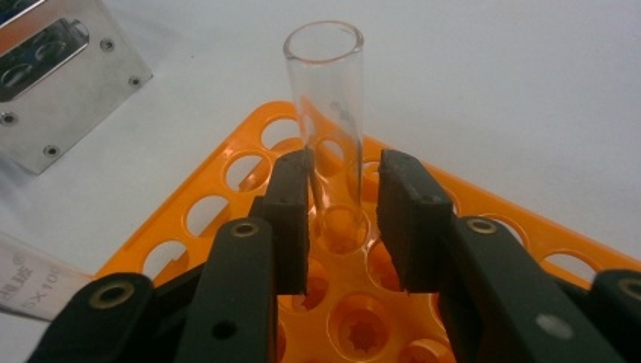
**Estimate depth: pixel (62,56). Give it in cm. Don't use digits.**
Nineteen centimetres.

**please estimate depth for the orange rack located at (227,197)
Give it in cm. Don't use digits.**
Thirteen centimetres.

**Is distance camera to pixel (458,327) smaller than 12 centimetres? Answer yes or no.**
Yes.

**what depth is pixel (41,227) at
Give it in cm. Don't use digits.**
Nineteen centimetres.

**pixel (383,96) further from lens than pixel (91,319)
Answer yes or no.**
Yes.

